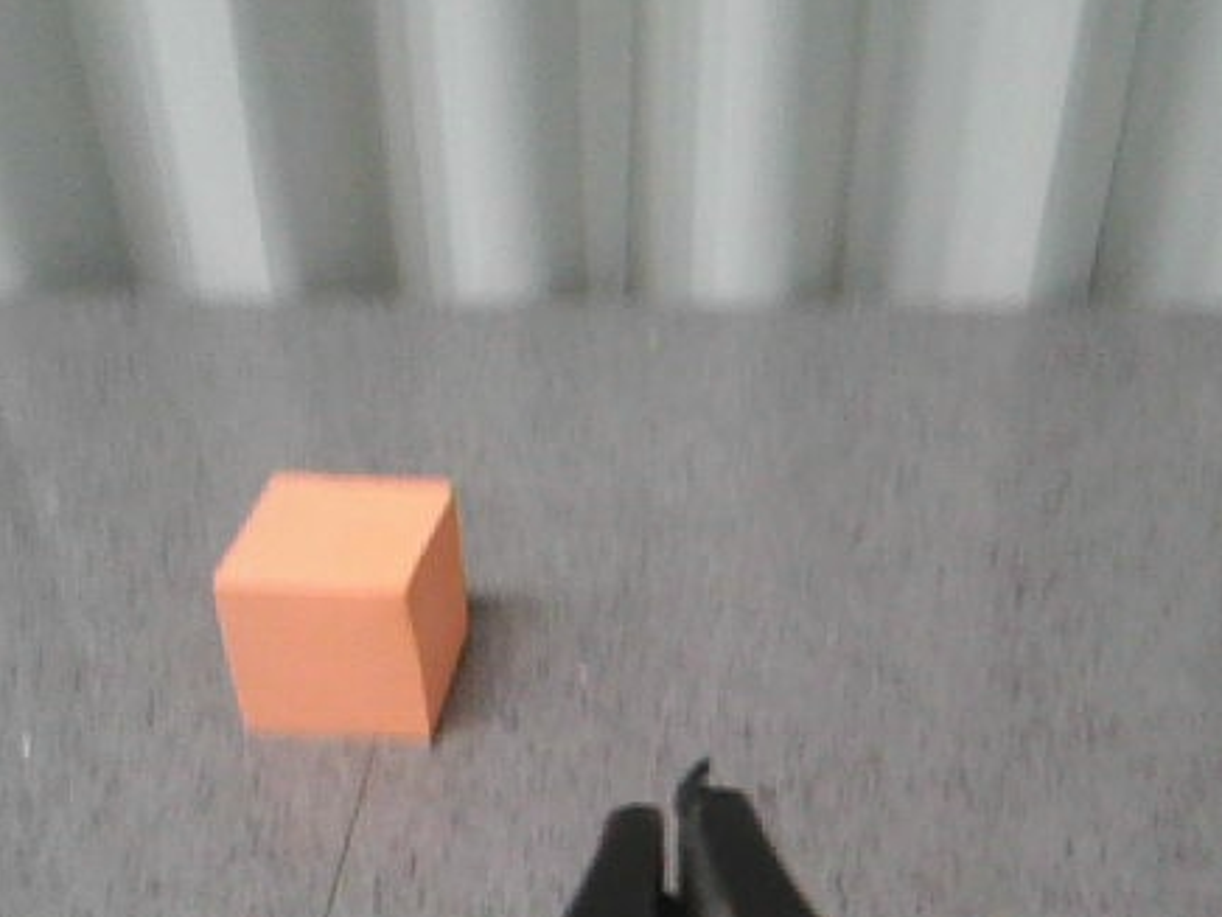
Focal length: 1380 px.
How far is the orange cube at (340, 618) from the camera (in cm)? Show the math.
Actual size: about 8.5 cm
Opposite edges: (335, 735), (347, 474)
Size in the image = sqrt((347 - 335)^2 + (735 - 474)^2) = 261 px
Depth = focal length * actual size / size in the image = 1380 * 8.5 / 261 = 44.9 cm
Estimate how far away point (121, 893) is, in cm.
39.0
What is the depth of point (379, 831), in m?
0.409
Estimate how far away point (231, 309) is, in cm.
70.5
